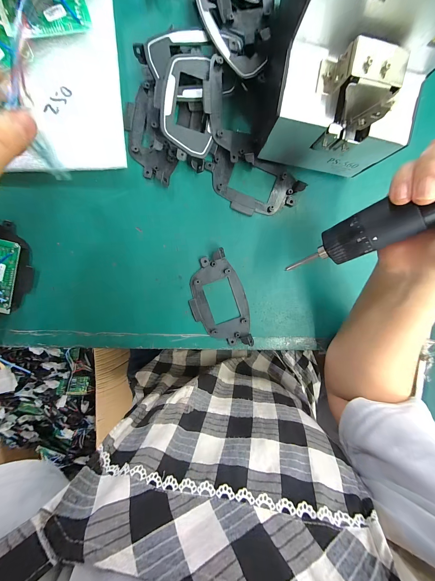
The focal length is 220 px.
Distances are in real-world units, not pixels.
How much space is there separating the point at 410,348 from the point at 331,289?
0.101 metres

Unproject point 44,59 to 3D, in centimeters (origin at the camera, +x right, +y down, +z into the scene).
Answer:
(-17.6, -23.5, 22.1)

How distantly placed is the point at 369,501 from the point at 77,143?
446 mm

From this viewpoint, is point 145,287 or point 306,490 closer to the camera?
point 306,490

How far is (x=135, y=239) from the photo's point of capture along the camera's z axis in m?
0.261

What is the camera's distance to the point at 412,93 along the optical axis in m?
0.195

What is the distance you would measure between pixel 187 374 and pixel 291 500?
234 millimetres

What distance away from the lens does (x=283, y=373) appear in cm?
39.3

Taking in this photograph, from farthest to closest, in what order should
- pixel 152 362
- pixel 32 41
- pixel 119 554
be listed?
pixel 152 362 → pixel 32 41 → pixel 119 554

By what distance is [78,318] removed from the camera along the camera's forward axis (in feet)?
0.897

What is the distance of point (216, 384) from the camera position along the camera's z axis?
32.0 cm

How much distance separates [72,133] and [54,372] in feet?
2.145

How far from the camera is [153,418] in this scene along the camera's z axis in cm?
25.7

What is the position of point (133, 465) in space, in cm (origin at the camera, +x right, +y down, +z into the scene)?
(-7.7, 15.9, 19.8)

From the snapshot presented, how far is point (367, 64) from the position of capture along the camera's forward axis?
0.162 m

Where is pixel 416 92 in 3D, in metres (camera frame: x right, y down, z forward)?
(0.177, -0.175, 0.193)

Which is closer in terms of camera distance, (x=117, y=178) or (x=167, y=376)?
(x=117, y=178)

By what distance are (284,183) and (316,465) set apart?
1.001 feet

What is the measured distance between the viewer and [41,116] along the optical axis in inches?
8.90

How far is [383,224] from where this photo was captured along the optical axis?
158 mm

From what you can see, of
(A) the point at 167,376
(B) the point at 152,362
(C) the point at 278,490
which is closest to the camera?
(C) the point at 278,490

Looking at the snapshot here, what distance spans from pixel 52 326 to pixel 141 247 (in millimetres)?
147

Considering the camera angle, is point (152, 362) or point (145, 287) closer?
point (145, 287)
